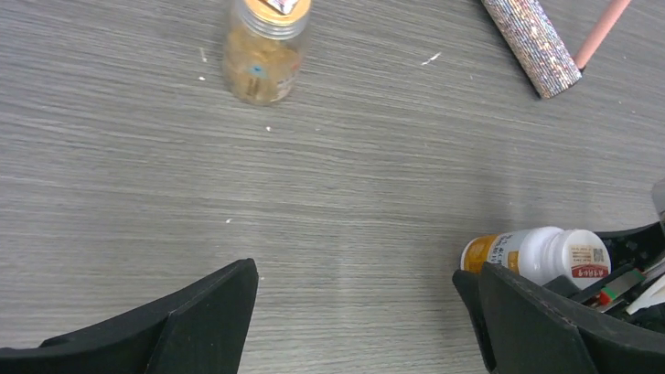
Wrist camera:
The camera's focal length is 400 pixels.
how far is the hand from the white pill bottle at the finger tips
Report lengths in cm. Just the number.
14.8
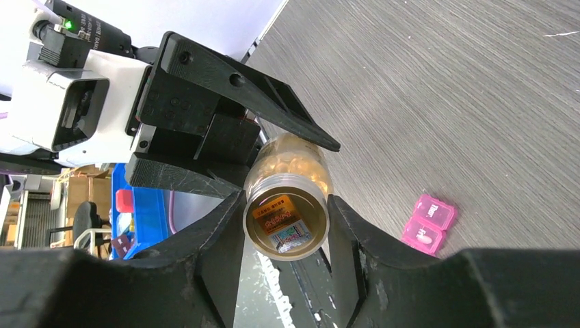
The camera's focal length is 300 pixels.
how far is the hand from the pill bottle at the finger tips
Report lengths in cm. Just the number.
2.0
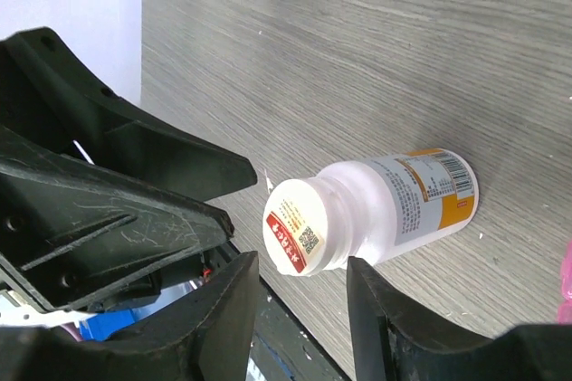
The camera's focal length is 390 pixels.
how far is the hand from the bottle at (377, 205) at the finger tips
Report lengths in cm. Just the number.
4.0
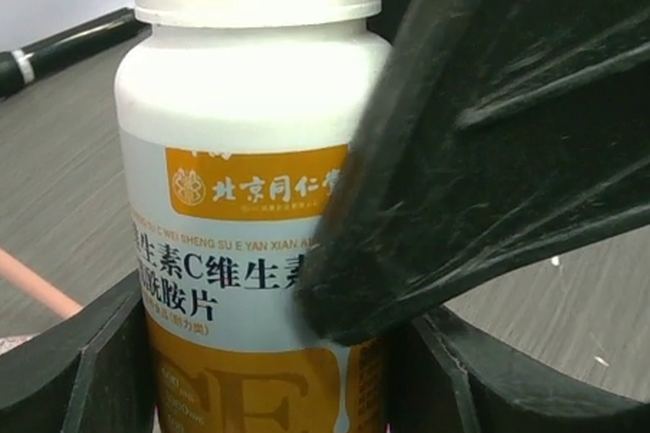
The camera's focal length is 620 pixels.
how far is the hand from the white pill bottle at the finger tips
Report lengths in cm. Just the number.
7.2
